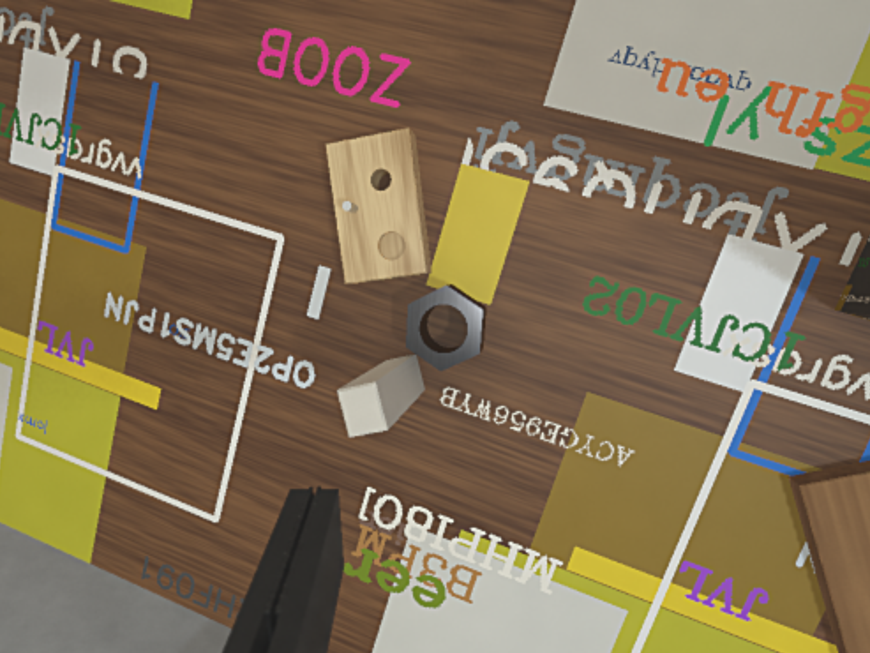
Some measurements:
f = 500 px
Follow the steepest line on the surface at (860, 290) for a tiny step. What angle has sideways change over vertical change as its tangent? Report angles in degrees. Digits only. 0
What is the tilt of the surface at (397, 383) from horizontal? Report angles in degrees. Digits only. 90
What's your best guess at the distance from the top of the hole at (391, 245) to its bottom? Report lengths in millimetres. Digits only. 3
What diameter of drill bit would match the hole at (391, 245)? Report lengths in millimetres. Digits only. 12
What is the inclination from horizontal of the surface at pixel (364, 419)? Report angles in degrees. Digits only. 0
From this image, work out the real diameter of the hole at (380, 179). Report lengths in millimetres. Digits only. 9
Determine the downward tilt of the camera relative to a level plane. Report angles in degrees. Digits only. 78
